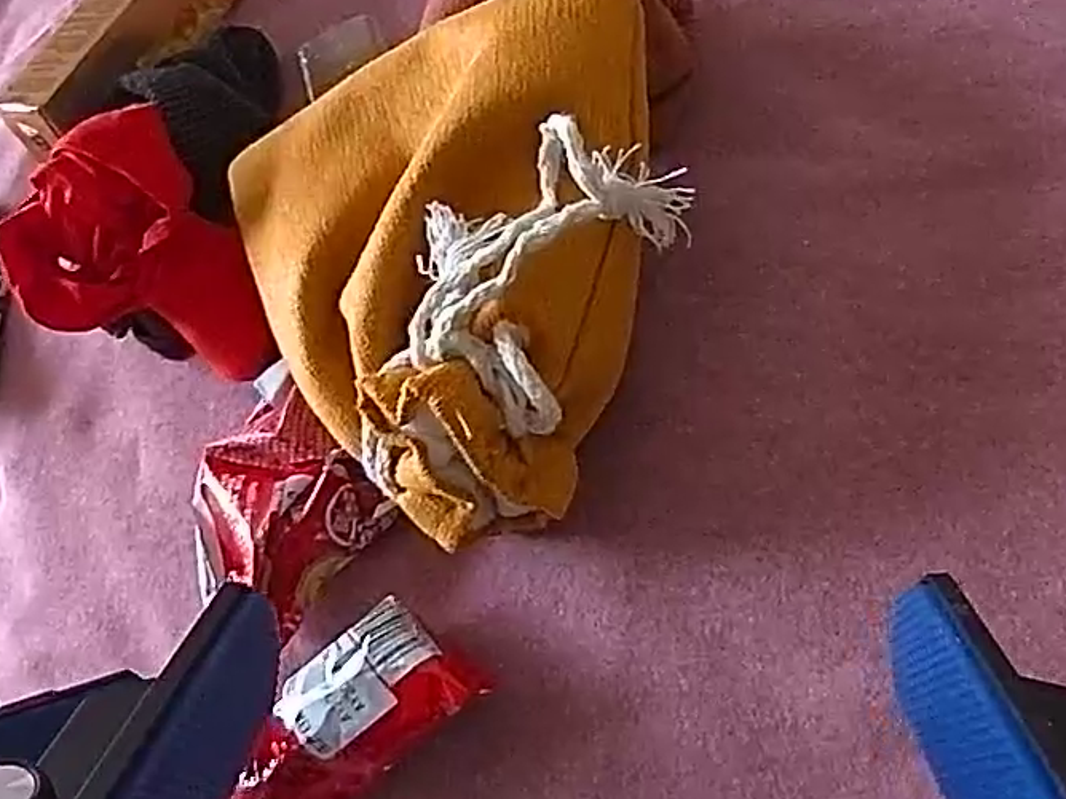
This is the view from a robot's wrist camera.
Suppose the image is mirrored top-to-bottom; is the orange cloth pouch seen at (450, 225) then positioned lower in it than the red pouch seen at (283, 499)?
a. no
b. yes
b. yes
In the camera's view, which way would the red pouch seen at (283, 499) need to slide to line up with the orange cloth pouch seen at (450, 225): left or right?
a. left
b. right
b. right
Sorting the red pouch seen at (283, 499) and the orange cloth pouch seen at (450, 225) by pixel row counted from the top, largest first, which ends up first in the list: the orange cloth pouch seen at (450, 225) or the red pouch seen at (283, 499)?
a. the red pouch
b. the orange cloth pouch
a. the red pouch
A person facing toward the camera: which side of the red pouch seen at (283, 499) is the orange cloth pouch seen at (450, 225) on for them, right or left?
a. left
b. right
a. left
